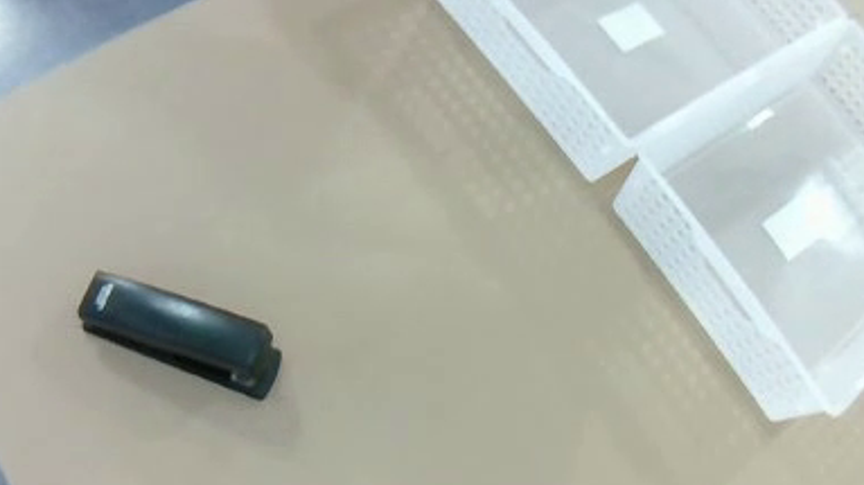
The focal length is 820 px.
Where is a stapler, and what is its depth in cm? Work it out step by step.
Position in the image: (181, 332)
Endpoints: (87, 292), (277, 368)
Apparent span = √((277 - 87)² + (368 - 292)²) = 205 px
Real span ≈ 11.9 cm
Depth = focal length × real span / apparent span = 820 × 11.9 / 205 = 47.6 cm
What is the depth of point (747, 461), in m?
0.522
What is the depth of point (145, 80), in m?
0.539
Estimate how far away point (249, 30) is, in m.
0.565
